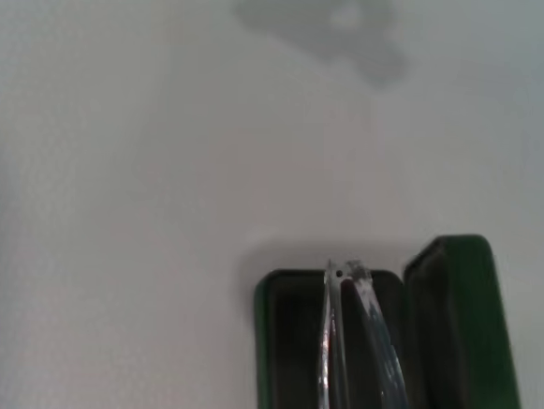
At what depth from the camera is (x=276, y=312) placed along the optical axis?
0.790 feet

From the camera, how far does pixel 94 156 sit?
25.5 centimetres

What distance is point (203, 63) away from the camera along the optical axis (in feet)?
0.95

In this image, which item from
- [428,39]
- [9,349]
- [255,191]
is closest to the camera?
[9,349]

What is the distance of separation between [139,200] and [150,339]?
0.06 metres

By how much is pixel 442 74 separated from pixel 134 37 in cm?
17.8

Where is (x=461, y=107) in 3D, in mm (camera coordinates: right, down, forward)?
(111, -57, 335)

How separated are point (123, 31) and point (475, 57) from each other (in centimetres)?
21.1

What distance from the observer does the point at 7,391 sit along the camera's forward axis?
0.21 metres

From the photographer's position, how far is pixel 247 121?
286 millimetres

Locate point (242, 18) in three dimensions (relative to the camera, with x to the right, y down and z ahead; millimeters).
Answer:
(-16, -99, 306)

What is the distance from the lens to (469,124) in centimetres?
33.3

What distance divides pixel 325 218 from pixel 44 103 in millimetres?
140

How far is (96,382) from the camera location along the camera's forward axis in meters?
0.22

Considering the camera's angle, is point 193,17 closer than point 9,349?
No

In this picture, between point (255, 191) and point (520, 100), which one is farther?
point (520, 100)

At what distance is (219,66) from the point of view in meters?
0.29

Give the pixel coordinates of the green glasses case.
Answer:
(458, 332)
